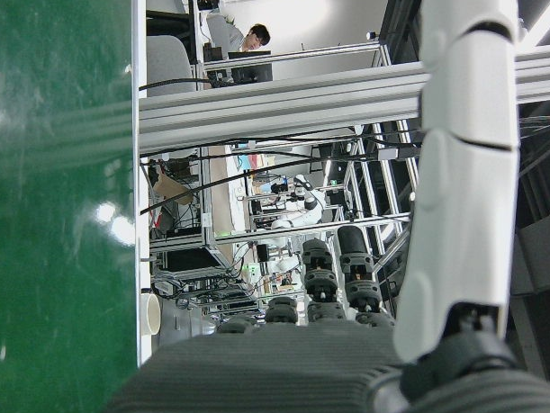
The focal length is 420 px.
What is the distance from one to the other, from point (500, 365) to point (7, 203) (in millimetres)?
187

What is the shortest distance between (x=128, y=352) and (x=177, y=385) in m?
0.22

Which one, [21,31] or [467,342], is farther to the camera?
[21,31]

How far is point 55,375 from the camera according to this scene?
19.2 centimetres

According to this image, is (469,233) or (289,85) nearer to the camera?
(469,233)

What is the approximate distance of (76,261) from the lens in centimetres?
22.8

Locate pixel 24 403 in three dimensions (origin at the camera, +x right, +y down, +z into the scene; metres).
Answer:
(-0.100, 0.079, 0.166)

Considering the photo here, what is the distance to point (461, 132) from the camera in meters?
0.07

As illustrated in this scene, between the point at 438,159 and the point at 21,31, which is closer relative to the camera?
the point at 438,159

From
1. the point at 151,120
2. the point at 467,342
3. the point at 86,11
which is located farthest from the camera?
the point at 151,120

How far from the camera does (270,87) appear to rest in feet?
1.70

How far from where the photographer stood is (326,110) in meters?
0.51

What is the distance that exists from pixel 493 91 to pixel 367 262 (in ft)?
0.58

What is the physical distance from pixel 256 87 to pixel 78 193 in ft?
1.06

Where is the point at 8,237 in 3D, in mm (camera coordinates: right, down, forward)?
(-109, 13, 172)

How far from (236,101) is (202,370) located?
1.507ft

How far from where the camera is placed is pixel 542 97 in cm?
50.9

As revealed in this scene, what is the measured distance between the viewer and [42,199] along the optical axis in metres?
0.20

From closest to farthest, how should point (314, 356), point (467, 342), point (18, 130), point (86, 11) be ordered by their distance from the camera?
point (467, 342), point (314, 356), point (18, 130), point (86, 11)

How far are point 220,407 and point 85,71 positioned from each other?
0.26 meters

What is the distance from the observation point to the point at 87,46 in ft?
0.92

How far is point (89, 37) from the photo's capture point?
0.942 ft

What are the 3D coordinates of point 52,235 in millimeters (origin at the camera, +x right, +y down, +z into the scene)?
(-110, 14, 208)
